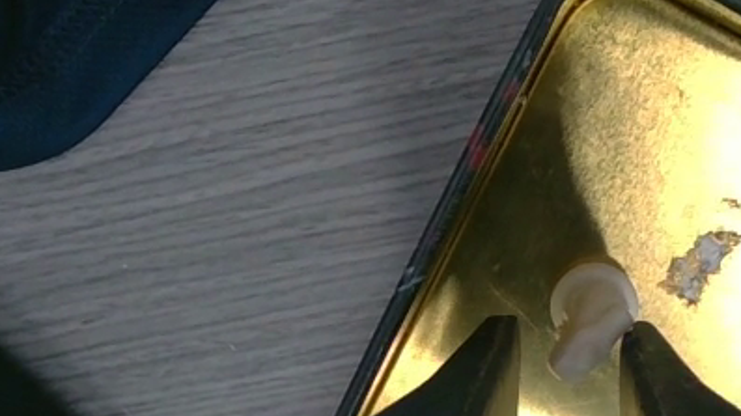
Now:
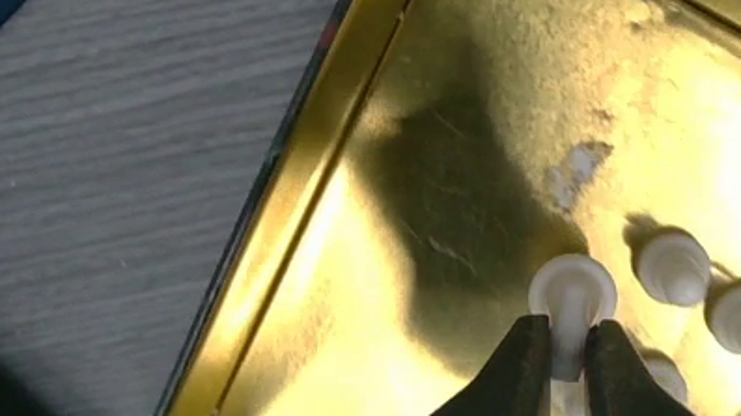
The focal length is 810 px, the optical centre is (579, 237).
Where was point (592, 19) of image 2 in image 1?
[726, 105]
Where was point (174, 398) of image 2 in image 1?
out of view
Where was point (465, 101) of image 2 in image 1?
[588, 188]
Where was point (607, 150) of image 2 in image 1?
[736, 239]
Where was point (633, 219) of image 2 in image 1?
out of view
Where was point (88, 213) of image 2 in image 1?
[198, 296]
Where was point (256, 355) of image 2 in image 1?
out of view
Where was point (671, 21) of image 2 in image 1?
out of view
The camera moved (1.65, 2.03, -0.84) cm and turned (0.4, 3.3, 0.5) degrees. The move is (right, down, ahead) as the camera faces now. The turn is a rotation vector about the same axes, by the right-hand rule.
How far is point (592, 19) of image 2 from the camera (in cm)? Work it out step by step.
Match in image 1: (726, 105)
Lens distortion: small
Corrected for the turn = (726, 105) rotated by (-0.4, -3.3, -0.5) degrees = (677, 111)
Parallax in y = 111 − 19 = 92 px
Pixels from centre = 111 − 237 = -126 px
Depth = (focal length × move down − pixels from centre × move ahead) / parallax = (810 × 2.03 − (-126) × (-0.84)) / 92 = (1644.3 − 105.84) / 92 = 1538.46 / 92 = 16.7 cm
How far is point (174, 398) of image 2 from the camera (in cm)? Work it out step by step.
Match in image 1: out of view, so can't triangulate
Depth by eye ≈ 13.8 cm
